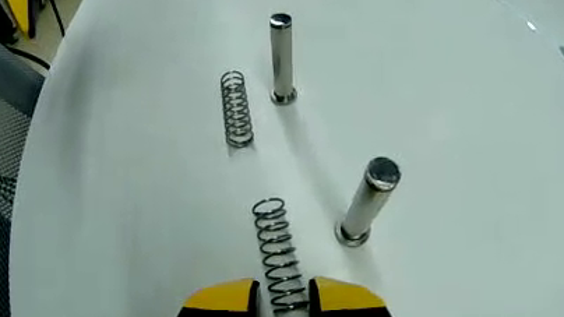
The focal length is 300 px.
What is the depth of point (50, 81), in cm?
22.0
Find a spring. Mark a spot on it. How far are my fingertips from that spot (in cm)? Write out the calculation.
Where the fingertips would meet: at (294, 276), depth ≈ 12.5 cm
Spring: at (278, 253), depth ≈ 12.8 cm
Ahead = object depth − fingertip depth = 12.8 − 12.5 = 0.3 cm
Right of the fingertips ≈ -0.7 cm
Down from the fingertips ≈ -1.1 cm
Straight-line distance = √(ahead² + right² + down²) = √(0.3² + (-0.7)² + (-1.1)²) = 1.3 cm
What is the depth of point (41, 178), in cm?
15.5
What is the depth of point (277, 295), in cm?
11.7
